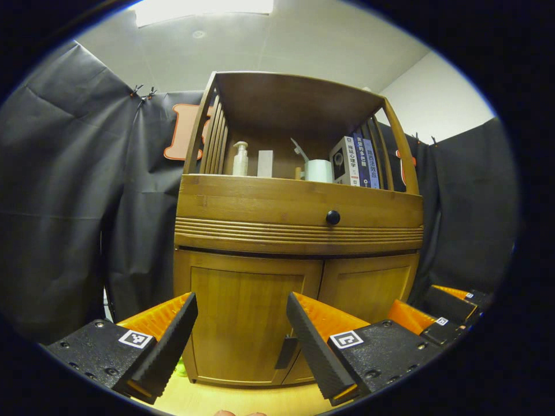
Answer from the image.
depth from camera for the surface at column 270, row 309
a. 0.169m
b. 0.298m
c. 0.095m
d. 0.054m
b
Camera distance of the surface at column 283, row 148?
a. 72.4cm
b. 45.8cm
a
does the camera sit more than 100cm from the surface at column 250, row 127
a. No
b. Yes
a
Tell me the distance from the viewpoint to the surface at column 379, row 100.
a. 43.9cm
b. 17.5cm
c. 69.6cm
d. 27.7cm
a
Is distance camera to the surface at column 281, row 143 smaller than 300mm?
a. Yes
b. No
b
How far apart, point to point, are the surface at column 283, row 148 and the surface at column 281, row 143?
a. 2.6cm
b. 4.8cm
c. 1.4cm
a
